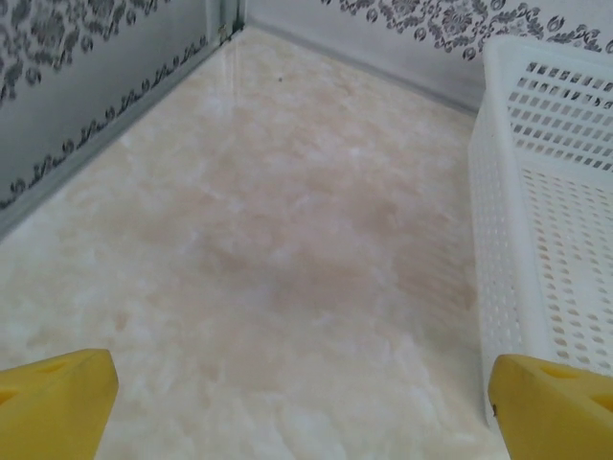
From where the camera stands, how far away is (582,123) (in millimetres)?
357

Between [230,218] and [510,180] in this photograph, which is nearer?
[510,180]

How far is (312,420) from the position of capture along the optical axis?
232 mm

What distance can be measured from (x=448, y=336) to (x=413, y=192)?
0.452 ft

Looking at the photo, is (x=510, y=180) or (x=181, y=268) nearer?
(x=510, y=180)

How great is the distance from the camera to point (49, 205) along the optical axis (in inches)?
11.25

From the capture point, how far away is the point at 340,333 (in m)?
0.266

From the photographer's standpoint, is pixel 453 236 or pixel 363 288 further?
pixel 453 236

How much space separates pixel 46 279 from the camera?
0.836 ft

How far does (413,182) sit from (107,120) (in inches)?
12.63

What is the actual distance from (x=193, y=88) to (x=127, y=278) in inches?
8.52

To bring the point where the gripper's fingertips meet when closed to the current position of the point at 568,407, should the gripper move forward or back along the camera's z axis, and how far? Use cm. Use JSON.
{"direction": "back", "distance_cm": 2.5}

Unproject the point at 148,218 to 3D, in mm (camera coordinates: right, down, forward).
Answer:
(-118, -11, 293)

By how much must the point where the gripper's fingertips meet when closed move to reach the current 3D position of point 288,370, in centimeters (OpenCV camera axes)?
(-0.8, 5.6, 15.3)

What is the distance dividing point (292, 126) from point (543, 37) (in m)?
0.275

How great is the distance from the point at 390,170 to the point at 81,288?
0.276m

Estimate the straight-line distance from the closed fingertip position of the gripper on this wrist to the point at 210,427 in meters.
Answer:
0.161

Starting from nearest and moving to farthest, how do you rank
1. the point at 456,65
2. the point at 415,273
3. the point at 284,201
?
1. the point at 415,273
2. the point at 284,201
3. the point at 456,65

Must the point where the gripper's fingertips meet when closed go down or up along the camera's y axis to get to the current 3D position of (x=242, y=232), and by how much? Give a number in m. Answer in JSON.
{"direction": "up", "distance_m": 0.035}

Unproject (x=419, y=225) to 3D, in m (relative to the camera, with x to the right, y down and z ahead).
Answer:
(0.103, -0.007, 0.327)

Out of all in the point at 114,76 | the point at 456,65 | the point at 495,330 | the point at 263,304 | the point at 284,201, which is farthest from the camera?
the point at 456,65

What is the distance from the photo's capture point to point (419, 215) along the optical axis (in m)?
0.333

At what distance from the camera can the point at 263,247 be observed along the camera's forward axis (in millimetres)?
295

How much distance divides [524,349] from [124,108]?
1.388ft

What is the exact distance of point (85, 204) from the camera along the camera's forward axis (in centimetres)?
29.1

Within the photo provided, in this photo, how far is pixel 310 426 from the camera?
0.755ft

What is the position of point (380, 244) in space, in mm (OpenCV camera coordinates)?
(67, 10, 312)
